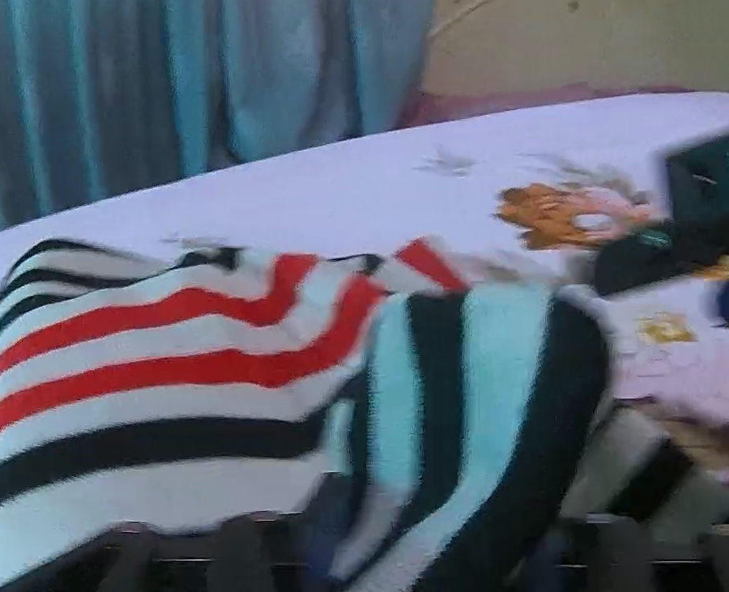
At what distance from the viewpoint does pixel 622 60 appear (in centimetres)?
189.9

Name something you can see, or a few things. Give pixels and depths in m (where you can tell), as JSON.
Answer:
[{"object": "small knit sweater", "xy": [164, 369]}, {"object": "floral bedsheet", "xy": [351, 175], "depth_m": 0.531}]

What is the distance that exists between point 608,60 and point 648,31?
234 millimetres

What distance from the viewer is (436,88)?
1670 millimetres

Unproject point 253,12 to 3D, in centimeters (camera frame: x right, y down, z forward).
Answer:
(-27.0, -66.1, 129.5)

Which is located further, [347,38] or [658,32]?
[658,32]

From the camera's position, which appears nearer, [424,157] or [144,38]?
[424,157]

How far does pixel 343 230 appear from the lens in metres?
0.445

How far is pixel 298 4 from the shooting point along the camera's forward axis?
4.329 ft

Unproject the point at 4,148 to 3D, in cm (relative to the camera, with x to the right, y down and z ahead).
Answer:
(-86.2, -36.3, 123.6)

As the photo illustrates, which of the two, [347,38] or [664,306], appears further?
[347,38]

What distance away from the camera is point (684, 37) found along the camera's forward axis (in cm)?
196.2

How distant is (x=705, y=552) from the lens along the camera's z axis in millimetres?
79

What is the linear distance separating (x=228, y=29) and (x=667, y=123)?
1023mm

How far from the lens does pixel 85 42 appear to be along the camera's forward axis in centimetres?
121.1

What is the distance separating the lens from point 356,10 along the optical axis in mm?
1379

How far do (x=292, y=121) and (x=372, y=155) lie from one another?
0.917m

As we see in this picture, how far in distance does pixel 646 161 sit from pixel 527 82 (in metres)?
1.370
